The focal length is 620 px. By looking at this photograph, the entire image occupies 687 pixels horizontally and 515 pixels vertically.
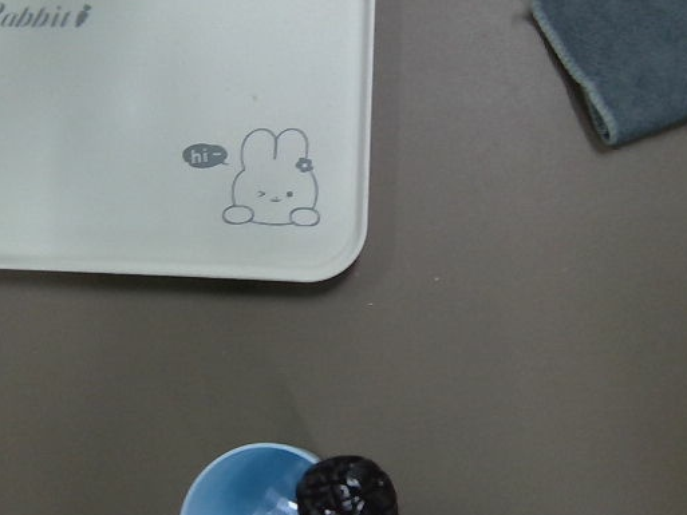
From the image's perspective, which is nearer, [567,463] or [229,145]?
[567,463]

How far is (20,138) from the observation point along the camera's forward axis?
1.290ft

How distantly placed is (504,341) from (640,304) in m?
0.08

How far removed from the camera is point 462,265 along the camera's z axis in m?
0.37

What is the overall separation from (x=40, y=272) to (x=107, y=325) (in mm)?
56

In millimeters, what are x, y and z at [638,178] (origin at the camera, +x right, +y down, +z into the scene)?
(175, -47, 375)

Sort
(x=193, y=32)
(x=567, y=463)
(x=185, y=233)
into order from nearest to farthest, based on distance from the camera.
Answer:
(x=567, y=463) → (x=185, y=233) → (x=193, y=32)

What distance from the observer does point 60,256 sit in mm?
377

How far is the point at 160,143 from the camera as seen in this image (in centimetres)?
38.9

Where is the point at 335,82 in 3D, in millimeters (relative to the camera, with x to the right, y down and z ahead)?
(-5, -111, 392)

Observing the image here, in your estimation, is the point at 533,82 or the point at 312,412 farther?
the point at 533,82

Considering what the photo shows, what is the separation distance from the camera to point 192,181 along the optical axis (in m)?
0.38

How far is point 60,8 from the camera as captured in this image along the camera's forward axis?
41.0 centimetres

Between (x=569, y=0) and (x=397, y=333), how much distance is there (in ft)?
0.76

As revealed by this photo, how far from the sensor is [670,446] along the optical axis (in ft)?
1.13

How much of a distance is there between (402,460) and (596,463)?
0.349 ft

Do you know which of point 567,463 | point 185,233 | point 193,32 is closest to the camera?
point 567,463

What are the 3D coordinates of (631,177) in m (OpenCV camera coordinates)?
(0.171, -0.048, 0.375)

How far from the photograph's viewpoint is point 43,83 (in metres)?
0.40

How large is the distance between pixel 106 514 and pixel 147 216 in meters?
0.18

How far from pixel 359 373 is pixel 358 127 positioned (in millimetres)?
151

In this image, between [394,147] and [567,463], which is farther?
[394,147]

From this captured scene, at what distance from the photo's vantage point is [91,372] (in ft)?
1.19
